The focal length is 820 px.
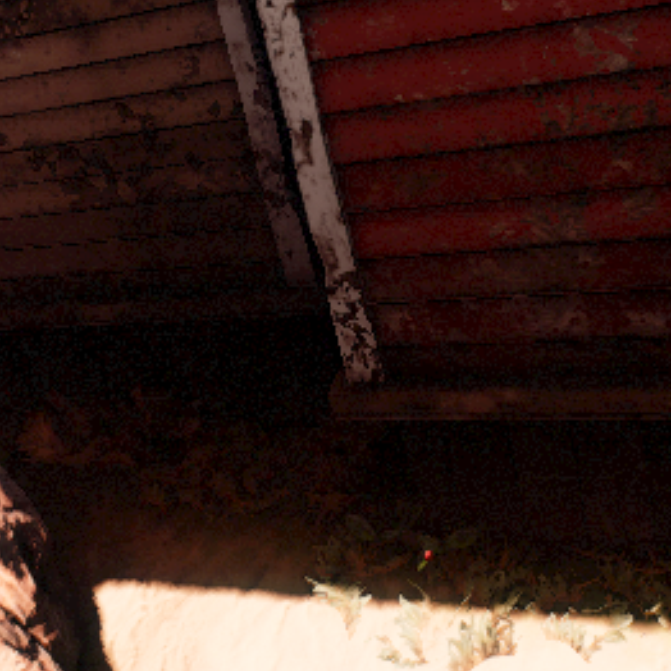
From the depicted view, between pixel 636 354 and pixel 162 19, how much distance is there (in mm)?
2791

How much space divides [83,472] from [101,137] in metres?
2.14

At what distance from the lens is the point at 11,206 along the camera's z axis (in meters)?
5.00

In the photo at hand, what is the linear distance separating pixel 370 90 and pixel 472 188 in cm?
54

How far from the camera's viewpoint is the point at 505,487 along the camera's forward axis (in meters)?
4.03

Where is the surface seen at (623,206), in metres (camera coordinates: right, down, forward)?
(1.06, -0.50, 2.99)

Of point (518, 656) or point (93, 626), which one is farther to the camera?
point (93, 626)

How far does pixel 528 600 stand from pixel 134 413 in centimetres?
273

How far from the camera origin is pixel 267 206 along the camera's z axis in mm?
4451

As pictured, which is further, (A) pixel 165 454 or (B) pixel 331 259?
(A) pixel 165 454

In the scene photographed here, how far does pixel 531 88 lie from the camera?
2839mm

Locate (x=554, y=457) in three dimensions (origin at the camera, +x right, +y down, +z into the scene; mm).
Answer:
(977, 496, 3854)

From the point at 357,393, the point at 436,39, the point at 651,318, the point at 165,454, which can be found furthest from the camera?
the point at 165,454

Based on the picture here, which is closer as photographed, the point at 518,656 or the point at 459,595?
the point at 518,656

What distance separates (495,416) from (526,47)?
154 centimetres

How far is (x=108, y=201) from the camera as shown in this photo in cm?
476

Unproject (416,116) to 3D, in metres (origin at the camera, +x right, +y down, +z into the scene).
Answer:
(0.31, -0.85, 3.02)

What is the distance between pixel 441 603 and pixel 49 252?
3.05 m

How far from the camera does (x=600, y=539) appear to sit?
13.2 feet

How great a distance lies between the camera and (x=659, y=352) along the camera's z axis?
329cm

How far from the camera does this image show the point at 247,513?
482 centimetres

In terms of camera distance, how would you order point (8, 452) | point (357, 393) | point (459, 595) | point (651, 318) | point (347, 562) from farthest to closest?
point (8, 452) > point (347, 562) > point (459, 595) > point (357, 393) > point (651, 318)

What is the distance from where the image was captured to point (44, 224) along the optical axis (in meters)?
5.01
